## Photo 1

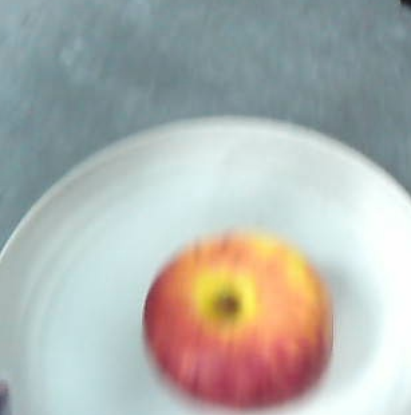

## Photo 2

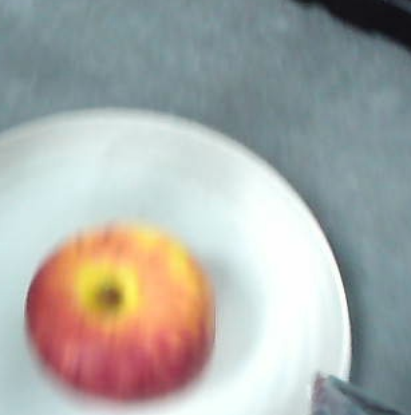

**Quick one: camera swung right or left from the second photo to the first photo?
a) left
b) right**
a) left

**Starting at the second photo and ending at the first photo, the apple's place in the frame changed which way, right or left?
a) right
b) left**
a) right

